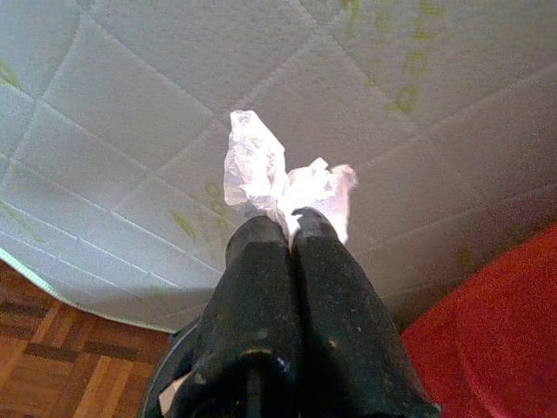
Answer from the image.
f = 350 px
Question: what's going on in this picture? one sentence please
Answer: a black gripper is holding a crumpled whitish piece of plastic or paper in front of a pale quilted surface, with a wooden floor and something red off to the sides.

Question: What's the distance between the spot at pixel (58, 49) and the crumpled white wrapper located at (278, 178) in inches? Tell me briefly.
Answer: About 8 inches, straight-line.

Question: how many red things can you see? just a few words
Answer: just one

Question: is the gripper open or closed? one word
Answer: closed

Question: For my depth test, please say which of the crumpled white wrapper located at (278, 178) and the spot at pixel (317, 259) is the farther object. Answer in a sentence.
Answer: The crumpled white wrapper located at (278, 178), it's more distant.

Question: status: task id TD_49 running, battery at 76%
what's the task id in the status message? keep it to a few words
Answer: TD_49

